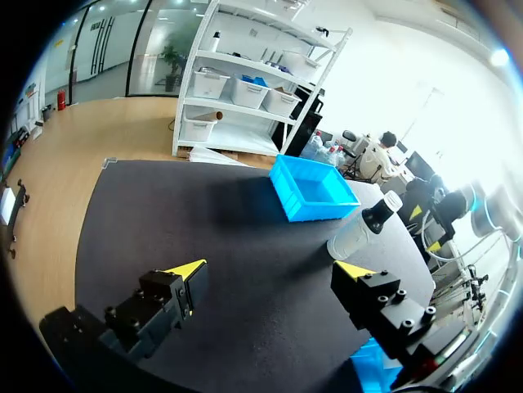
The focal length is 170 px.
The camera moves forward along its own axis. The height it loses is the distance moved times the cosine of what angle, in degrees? Roughly 48 deg
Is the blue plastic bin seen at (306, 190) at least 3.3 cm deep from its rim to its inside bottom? Yep
